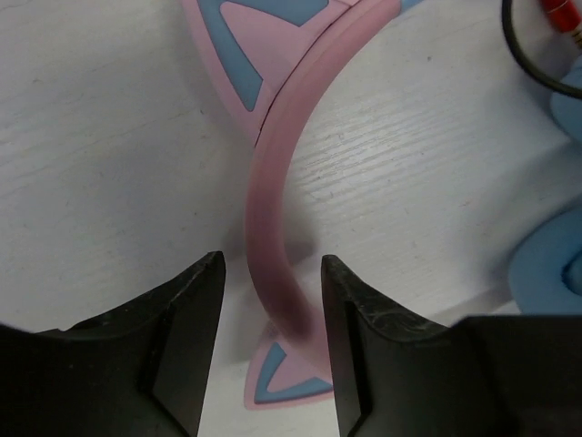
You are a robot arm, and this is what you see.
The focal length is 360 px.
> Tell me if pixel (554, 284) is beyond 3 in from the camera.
Yes.
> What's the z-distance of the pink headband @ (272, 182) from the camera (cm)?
11.5
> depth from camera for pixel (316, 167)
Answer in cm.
14.5
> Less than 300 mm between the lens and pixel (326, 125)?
Yes.
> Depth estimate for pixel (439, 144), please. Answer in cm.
14.9
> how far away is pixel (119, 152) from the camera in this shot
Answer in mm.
131
